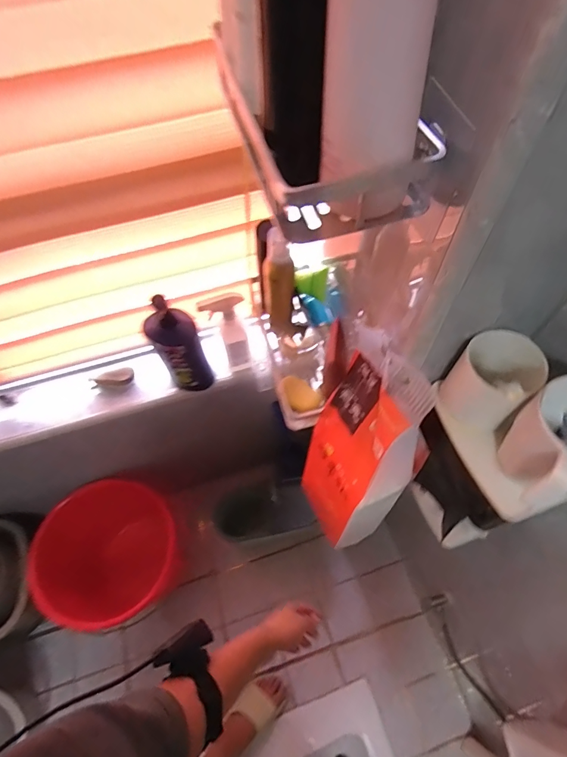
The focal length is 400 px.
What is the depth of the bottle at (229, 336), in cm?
81.3
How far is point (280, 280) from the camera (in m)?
0.634
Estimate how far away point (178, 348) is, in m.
0.775
